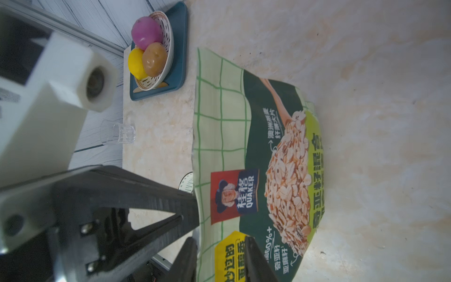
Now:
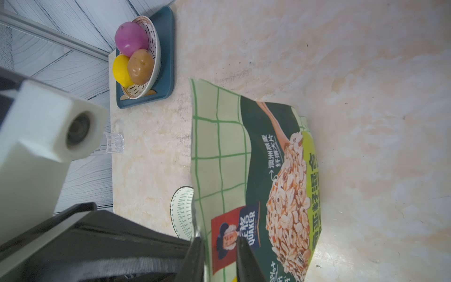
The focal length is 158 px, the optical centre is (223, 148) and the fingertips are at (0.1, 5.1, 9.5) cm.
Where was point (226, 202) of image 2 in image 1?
[226, 162]
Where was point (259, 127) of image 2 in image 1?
[261, 100]
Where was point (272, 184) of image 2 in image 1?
[272, 155]
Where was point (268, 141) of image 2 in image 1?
[269, 114]
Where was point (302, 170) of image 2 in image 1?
[304, 147]
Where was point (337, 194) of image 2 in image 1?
[343, 180]
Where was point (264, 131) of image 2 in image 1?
[265, 104]
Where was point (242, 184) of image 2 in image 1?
[242, 149]
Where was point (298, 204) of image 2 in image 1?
[299, 179]
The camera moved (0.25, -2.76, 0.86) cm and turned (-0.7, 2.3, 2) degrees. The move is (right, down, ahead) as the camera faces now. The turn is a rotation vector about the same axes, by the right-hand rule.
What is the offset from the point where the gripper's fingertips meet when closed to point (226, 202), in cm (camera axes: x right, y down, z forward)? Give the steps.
Same point in image 1: (226, 162)
Lens distortion: small
With the camera's turn undone = (226, 162) rotated by (0.7, -2.3, -2) degrees = (220, 160)
Parallax in y = 160 − 202 = -42 px
Pixels from centre = 160 − 148 = 12 px
Depth = (focal length × move down − pixels from centre × move ahead) ÷ parallax = (158 × (-2.76) − 12 × 0.86) ÷ (-42) = (-436.08 − 10.32) ÷ (-42) = -446.4 ÷ (-42) = 10.6 cm
Right of the camera ≈ 0.2 cm
Down from the camera ≈ 3.4 cm
Offset = (right, down, depth) − fingertips = (0.2, 3.4, 10.6) − (0.1, 5.1, 9.5) = (0.1, -1.7, 1.1) cm
Between the fingers? no
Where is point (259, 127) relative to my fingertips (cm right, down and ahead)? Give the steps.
Same point in image 1: (261, 100)
Lens distortion: small
With the camera's turn undone = (261, 100) rotated by (0.7, -2.3, -2) degrees = (253, 97)
Parallax in y = 97 − 127 = -30 px
Pixels from centre = 97 − 148 = -51 px
Depth = (focal length × move down − pixels from centre × move ahead) ÷ parallax = (158 × (-2.76) − (-51) × 0.86) ÷ (-30) = (-436.08 − (-43.86)) ÷ (-30) = -392.22 ÷ (-30) = 13.1 cm
Right of the camera = (x − centre x) × depth ÷ focal length = (259 − 223) × 13.1 ÷ 158 = 3.0 cm
Down from the camera = (y − centre y) × depth ÷ focal length = (127 − 148) × 13.1 ÷ 158 = -1.7 cm
Offset = (right, down, depth) − fingertips = (3.0, -1.7, 13.1) − (0.1, 5.1, 9.5) = (2.9, -6.8, 3.6) cm
Between the fingers? no
